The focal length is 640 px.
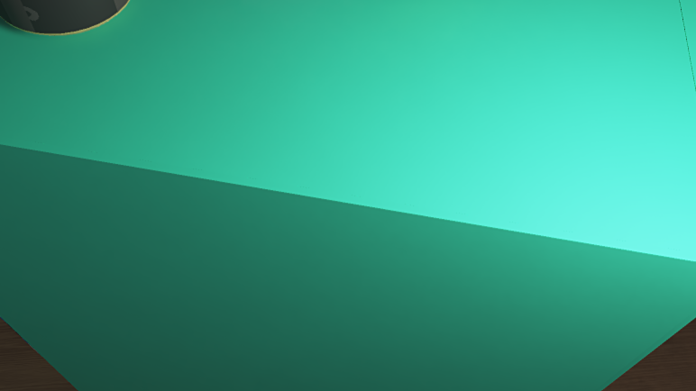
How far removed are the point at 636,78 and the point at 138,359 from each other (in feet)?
1.323

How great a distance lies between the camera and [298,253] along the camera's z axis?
0.307 meters

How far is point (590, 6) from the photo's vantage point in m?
0.336

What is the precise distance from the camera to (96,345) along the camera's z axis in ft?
1.595

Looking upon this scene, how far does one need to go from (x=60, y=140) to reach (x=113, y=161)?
0.026 m

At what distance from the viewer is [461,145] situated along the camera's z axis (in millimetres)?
281

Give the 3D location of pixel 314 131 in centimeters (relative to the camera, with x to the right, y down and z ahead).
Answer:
(-1.5, -2.8, 28.1)

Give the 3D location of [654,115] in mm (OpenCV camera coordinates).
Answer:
(144, -37, 296)

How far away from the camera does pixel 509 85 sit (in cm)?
30.2

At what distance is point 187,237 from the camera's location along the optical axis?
312 mm

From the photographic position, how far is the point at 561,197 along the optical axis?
0.879ft

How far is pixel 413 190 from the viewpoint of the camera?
0.267m

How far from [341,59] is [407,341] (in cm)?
17.2

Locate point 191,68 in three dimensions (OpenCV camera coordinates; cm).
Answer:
(-7.3, -5.9, 29.9)

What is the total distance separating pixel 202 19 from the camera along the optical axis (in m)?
0.317

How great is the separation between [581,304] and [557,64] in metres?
0.117
